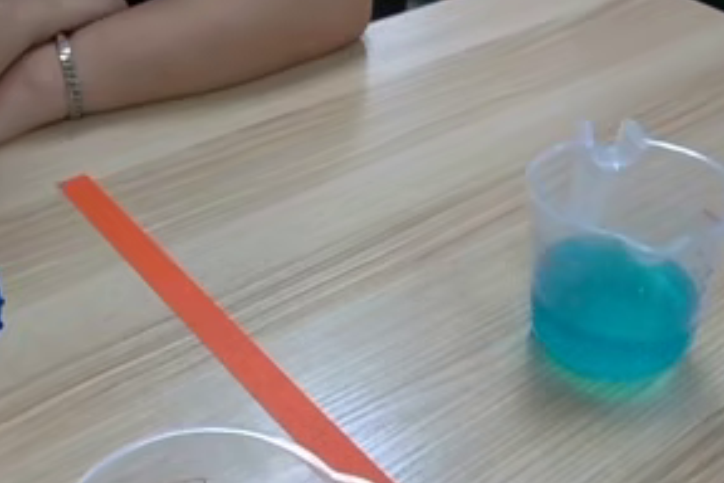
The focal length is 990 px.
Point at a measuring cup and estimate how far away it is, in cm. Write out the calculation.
Position in the image: (637, 215)
Edge pixels: (563, 364), (657, 142)
Span in pixels = √((657 - 563)² + (364 - 142)²) = 241 px
True span ≈ 11.7 cm
Distance from the camera = focal length · true span / span in pixels = 990 · 11.7 / 241 = 48.1 cm
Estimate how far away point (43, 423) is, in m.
0.43
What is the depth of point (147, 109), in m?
0.65
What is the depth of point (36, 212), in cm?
55.7
